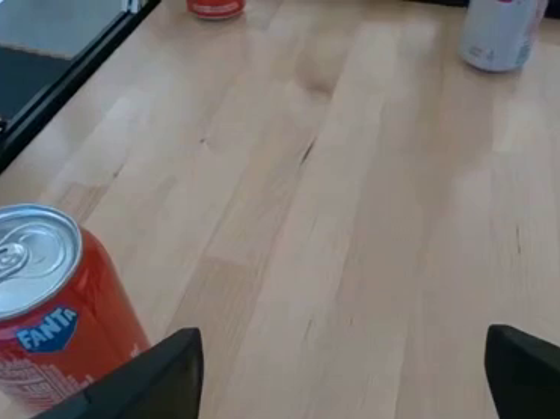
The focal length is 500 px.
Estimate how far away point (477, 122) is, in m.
0.422
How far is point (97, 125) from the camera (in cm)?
42.5
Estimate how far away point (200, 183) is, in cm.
37.8
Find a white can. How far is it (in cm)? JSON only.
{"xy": [500, 24], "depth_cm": 43.5}
